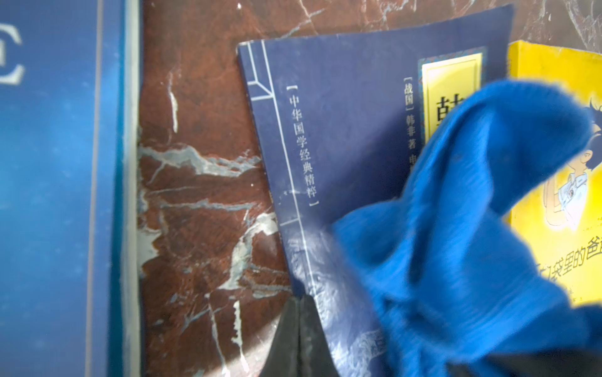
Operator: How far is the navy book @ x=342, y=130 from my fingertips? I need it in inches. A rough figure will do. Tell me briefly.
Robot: approx 3 in
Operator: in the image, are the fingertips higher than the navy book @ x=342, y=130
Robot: no
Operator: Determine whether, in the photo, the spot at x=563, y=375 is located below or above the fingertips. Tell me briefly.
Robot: The spot at x=563, y=375 appears below the fingertips in the photo.
